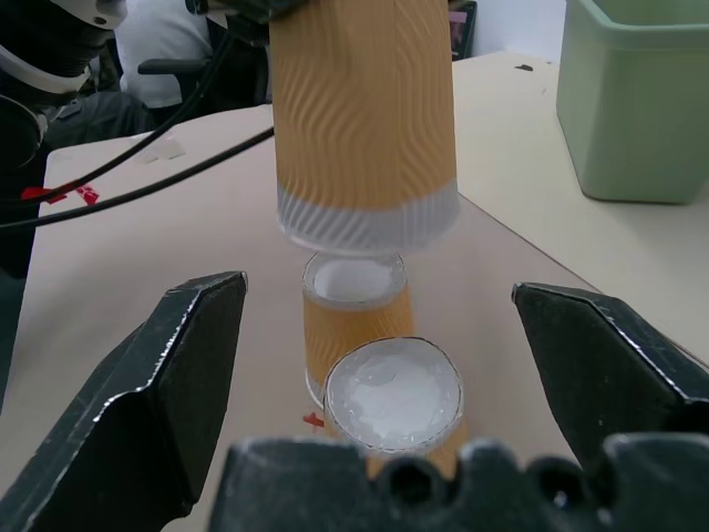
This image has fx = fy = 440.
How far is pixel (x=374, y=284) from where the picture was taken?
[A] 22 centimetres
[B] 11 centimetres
A
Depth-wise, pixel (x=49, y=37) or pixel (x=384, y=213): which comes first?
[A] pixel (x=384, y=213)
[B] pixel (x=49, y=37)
A
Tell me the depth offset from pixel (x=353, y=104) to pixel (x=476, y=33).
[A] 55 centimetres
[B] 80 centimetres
B
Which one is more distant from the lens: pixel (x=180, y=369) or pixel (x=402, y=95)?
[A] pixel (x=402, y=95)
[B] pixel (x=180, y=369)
A
